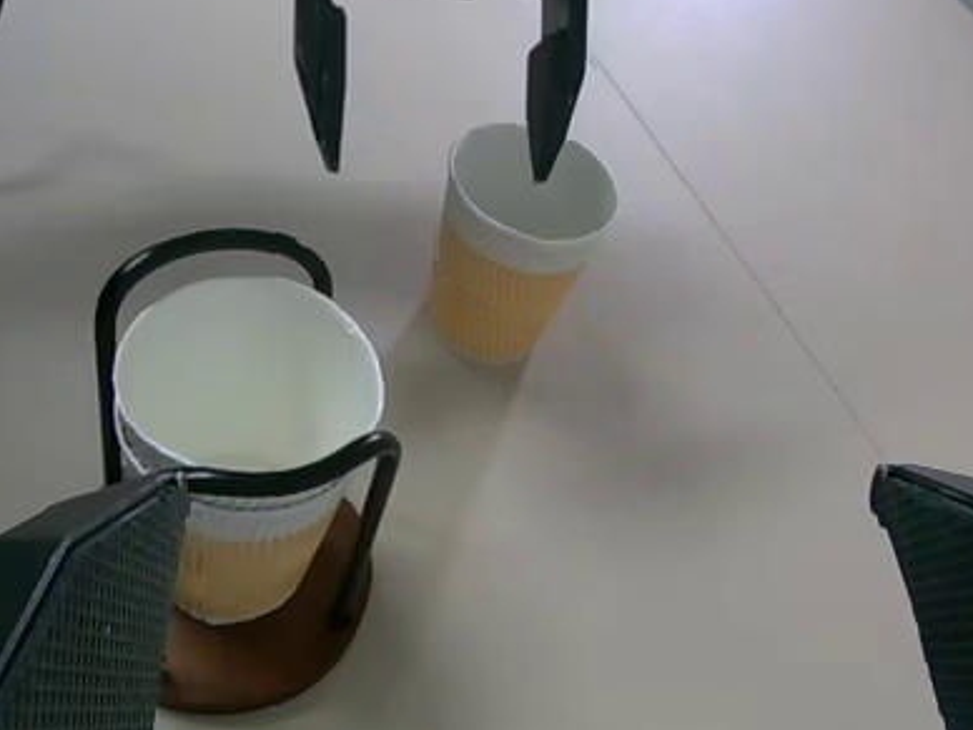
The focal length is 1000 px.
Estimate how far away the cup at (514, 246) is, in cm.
40.7
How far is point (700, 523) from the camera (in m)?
0.411
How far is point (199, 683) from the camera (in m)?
0.314
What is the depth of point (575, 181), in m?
0.418
